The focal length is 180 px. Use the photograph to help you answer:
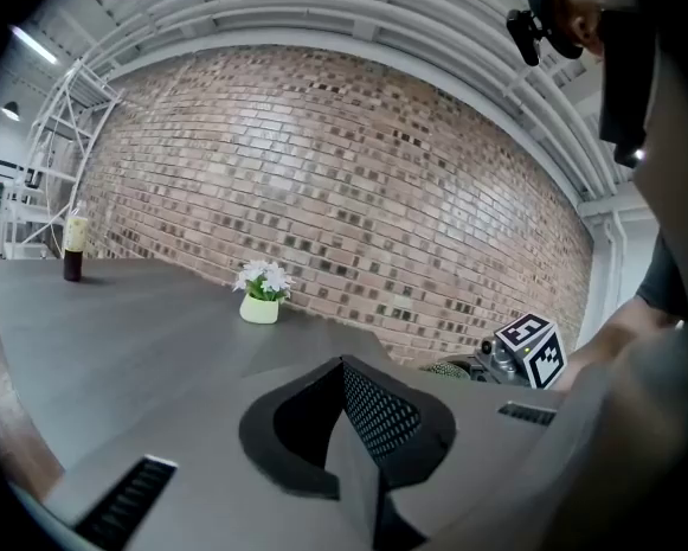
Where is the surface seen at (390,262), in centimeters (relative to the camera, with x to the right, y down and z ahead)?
(22.0, -6.1, 83.2)

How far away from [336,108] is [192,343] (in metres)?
1.17

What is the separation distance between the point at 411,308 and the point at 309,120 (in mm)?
1106

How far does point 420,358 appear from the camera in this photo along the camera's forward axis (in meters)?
0.90

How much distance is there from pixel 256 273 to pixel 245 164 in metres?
0.61

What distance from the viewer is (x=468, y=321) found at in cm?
91.6

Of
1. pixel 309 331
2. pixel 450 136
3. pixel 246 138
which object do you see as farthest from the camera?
pixel 450 136

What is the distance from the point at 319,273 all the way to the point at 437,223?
2.136 ft

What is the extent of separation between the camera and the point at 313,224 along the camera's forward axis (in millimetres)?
781

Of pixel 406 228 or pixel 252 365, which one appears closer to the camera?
pixel 252 365

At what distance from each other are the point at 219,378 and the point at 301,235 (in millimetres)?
636

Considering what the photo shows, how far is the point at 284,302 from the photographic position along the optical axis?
800 mm

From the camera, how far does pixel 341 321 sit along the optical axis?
0.83 meters

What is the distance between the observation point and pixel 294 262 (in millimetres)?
788

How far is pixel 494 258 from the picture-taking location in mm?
902

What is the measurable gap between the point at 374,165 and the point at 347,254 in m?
0.47

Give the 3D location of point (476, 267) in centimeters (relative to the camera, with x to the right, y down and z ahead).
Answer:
(76.0, -3.9, 89.0)

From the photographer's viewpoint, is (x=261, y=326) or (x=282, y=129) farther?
(x=282, y=129)

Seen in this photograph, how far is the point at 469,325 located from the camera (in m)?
0.92

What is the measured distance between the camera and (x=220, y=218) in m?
0.73

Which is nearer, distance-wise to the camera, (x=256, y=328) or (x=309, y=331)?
(x=256, y=328)

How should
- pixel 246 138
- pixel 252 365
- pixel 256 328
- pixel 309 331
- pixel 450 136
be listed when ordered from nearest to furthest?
pixel 252 365
pixel 256 328
pixel 309 331
pixel 246 138
pixel 450 136

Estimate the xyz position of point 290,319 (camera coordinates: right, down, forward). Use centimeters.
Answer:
(-20.9, 17.4, 68.1)
